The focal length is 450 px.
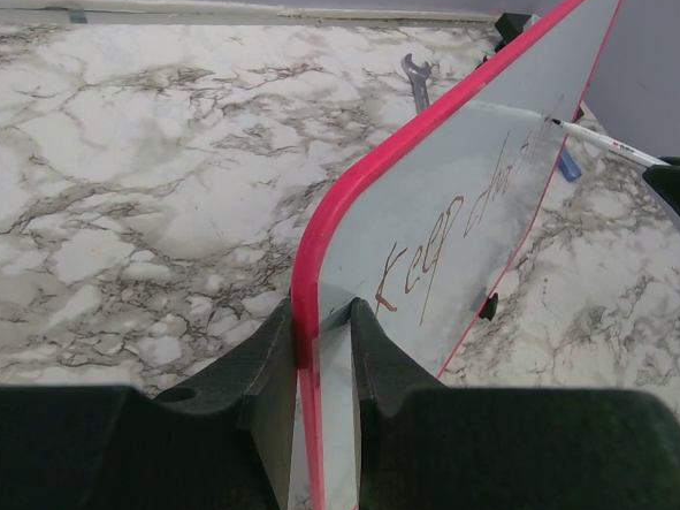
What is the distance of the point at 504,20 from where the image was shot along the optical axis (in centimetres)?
73.9

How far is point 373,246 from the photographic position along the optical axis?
5.54 inches

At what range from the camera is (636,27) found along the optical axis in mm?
742

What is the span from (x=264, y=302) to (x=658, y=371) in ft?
1.69

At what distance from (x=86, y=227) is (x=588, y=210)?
65.2 centimetres

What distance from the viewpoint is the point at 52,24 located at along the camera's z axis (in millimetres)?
438

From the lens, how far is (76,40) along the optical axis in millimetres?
439

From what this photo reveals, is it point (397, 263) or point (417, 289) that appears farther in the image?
point (417, 289)

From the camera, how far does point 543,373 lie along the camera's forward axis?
0.49 m

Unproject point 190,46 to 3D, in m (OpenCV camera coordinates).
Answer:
(-0.164, -0.229, 0.493)

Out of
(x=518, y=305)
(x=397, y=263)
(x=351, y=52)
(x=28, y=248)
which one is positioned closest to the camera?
(x=397, y=263)

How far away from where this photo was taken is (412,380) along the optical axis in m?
0.08

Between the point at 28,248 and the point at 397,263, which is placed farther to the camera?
the point at 28,248

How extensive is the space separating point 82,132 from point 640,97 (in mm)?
848

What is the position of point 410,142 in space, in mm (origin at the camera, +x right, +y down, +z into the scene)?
(20, -32, 128)

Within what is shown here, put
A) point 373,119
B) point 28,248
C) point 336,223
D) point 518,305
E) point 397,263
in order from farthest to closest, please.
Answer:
point 373,119, point 518,305, point 28,248, point 397,263, point 336,223

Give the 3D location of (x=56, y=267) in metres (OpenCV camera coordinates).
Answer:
(-0.215, 0.010, 0.341)

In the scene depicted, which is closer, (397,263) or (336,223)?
(336,223)

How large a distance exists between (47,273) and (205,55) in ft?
0.95

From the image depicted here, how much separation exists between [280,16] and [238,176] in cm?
27.6

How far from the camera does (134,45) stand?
18.24 inches

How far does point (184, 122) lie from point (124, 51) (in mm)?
101

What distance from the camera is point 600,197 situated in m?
0.69
